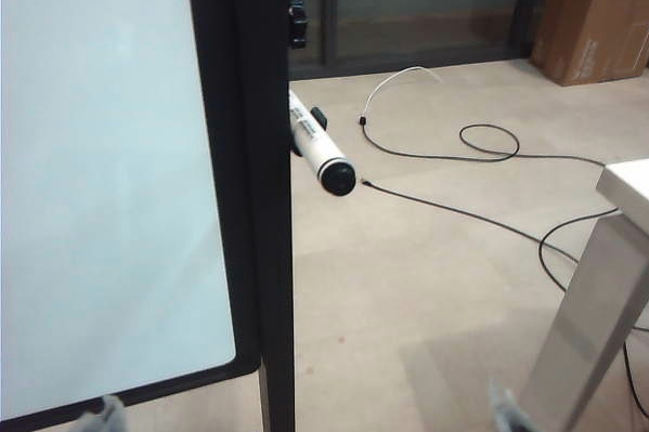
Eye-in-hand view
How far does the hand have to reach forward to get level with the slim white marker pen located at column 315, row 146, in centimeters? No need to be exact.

About 14 cm.

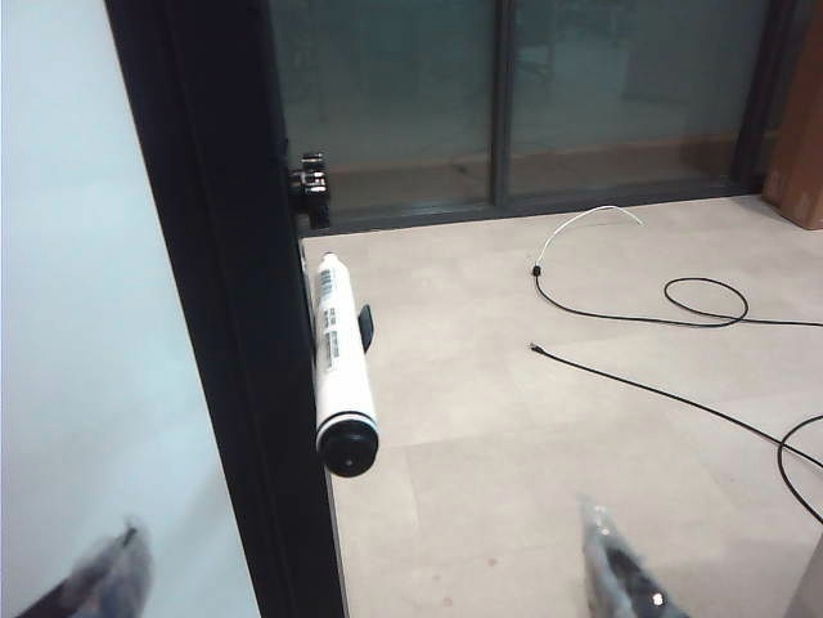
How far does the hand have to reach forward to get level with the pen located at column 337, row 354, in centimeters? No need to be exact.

About 8 cm.

